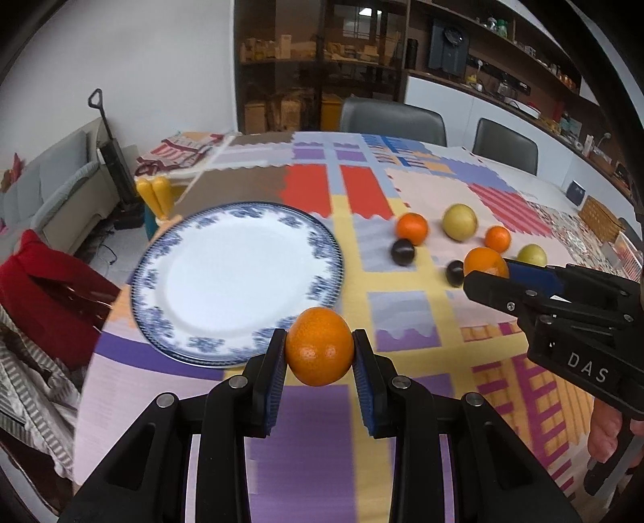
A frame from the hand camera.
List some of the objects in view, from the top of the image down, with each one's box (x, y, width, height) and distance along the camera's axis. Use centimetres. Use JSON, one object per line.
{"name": "black vacuum cleaner", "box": [88, 88, 56, 142], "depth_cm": 144.2}
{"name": "gray chair", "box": [340, 97, 107, 49], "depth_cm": 62.5}
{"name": "gray chair", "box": [473, 119, 65, 56], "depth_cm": 72.7}
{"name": "striped cloth", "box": [135, 133, 88, 44], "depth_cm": 110.7}
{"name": "striped cloth", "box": [468, 184, 85, 53], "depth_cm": 39.2}
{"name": "blue and white plate", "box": [131, 202, 212, 166], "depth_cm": 21.8}
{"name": "yellow-green round fruit", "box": [442, 204, 37, 38], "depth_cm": 26.8}
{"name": "dark round fruit", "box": [390, 239, 25, 27], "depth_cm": 24.3}
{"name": "dark round fruit", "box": [446, 260, 18, 27], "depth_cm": 22.7}

